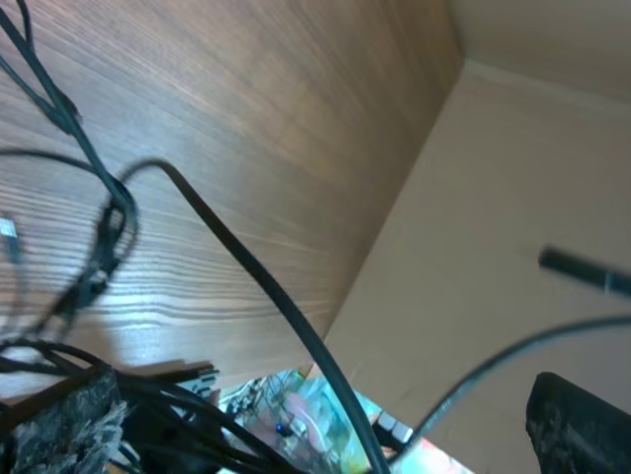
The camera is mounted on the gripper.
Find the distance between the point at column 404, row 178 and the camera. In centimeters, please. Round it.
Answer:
95 cm.
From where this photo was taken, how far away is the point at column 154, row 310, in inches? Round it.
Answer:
21 in.
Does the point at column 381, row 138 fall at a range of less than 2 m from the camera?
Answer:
Yes.
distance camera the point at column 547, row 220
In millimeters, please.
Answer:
823 mm.
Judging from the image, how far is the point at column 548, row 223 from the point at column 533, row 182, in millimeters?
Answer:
88 mm.
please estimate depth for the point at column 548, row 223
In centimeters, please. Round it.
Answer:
82 cm.
